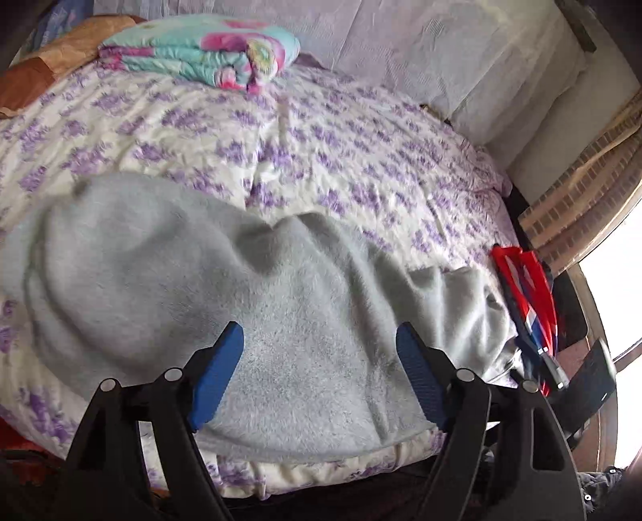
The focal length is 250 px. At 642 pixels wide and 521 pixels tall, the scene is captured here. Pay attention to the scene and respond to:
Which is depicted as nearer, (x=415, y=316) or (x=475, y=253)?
(x=415, y=316)

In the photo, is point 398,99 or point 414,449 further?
point 398,99

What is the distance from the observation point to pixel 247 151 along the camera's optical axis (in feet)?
0.957

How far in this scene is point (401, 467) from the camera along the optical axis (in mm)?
178

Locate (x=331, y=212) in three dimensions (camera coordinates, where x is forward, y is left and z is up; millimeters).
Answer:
(318, -16, 66)

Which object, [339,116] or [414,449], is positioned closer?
[414,449]

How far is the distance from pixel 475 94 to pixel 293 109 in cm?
71.7

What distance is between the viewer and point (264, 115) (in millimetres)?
368

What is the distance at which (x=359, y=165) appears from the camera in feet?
1.437

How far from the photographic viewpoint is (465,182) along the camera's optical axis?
0.755 meters

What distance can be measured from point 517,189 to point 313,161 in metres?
1.060

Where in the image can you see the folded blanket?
(201, 52)

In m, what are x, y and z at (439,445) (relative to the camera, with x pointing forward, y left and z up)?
(0.200, -0.137, -0.208)

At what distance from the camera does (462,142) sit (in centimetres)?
76.5

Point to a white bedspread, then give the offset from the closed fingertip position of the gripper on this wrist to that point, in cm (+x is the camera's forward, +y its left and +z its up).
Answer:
(321, 160), offset (24.8, -0.5, 20.0)

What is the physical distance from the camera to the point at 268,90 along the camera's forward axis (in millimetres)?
439

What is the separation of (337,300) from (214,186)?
16.6 centimetres

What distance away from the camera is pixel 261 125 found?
0.346 m

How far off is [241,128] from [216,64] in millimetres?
203
